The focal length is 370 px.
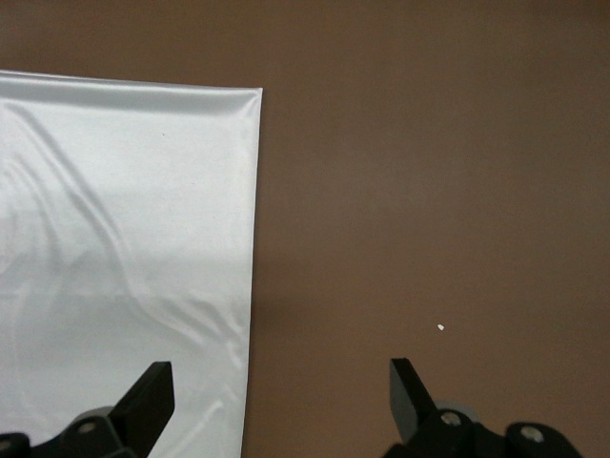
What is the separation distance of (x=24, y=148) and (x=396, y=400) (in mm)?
664

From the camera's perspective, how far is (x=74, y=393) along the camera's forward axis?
1.913 ft

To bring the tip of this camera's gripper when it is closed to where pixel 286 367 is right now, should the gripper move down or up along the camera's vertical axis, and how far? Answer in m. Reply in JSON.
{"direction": "down", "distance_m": 0.159}

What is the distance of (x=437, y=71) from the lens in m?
0.57

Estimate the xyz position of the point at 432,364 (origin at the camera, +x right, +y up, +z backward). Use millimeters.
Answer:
(200, -215, -588)

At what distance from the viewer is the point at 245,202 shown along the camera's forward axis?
574 millimetres

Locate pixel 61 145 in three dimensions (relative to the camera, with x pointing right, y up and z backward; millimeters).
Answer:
(-381, 132, -566)

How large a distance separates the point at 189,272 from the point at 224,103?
26.7 cm

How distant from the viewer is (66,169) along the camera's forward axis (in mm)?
567

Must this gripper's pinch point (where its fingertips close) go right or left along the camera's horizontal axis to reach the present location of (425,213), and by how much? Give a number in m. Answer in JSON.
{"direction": "right", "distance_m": 0.196}

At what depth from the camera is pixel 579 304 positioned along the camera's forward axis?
58.5cm

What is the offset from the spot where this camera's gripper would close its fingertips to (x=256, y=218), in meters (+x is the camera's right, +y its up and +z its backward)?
(-0.068, 0.079, -0.412)

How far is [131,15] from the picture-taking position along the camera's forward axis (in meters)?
0.56

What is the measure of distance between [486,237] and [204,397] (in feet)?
1.69

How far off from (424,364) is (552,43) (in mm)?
541

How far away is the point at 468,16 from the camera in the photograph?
1.853 ft

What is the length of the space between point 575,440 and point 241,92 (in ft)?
2.53

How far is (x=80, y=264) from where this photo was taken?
0.57 metres

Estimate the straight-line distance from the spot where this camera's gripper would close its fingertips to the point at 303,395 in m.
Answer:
0.47

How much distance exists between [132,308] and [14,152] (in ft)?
0.99

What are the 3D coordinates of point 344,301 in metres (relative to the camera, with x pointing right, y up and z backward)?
(0.059, -0.113, -0.583)

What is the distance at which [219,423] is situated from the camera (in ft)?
1.92
